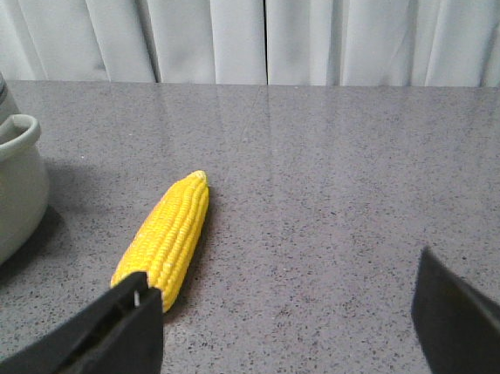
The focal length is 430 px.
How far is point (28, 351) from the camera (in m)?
0.08
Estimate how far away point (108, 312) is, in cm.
8.9
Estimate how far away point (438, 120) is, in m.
0.62
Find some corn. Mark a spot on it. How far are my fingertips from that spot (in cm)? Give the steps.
Where the fingertips would meet: at (287, 298), depth ~ 11.7 cm
Corn: at (161, 248), depth ~ 33.5 cm
Forward = object depth - fingertip depth = 33.5 - 11.7 = 21.8 cm
Right of the fingertips ~ -9.2 cm
Down from the fingertips ~ 2.0 cm
Total distance = sqrt(forward**2 + right**2 + down**2) = sqrt(21.8**2 + (-9.2)**2 + 2.0**2) = 23.7 cm
